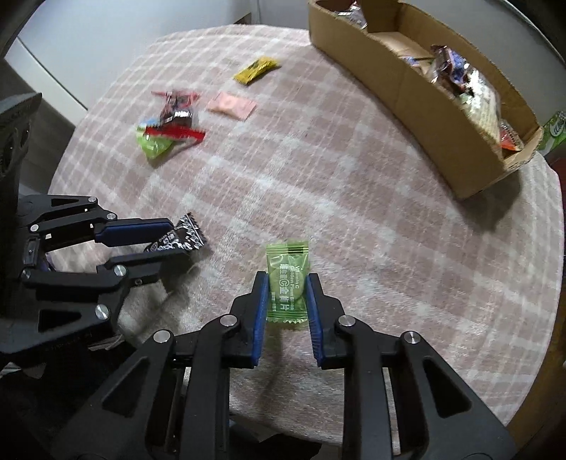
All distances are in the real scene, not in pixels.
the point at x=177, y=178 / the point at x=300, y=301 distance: 0.140 m.
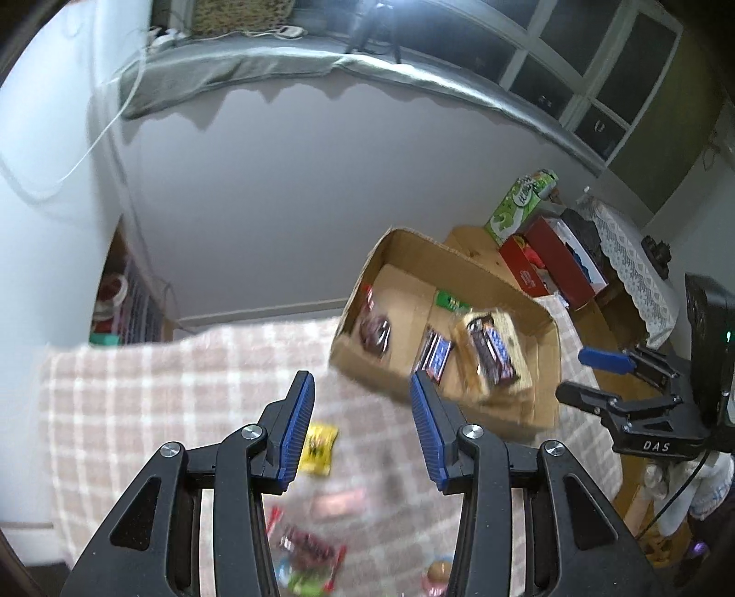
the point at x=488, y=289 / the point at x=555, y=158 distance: 0.757 m.
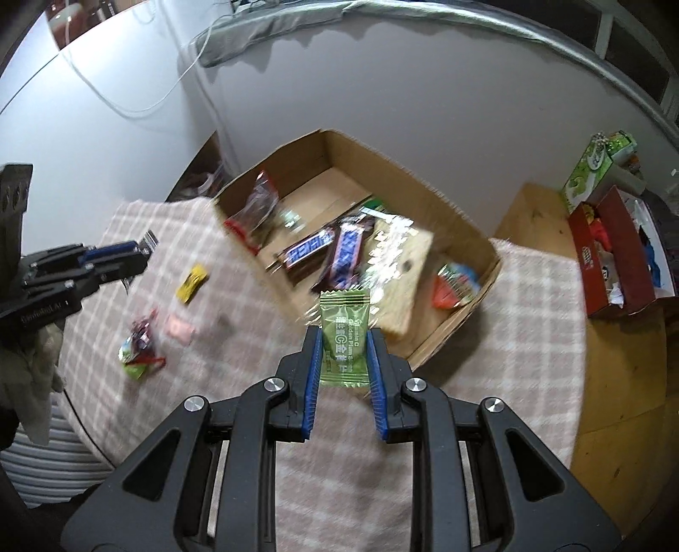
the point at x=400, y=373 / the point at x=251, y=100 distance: 0.756 m.
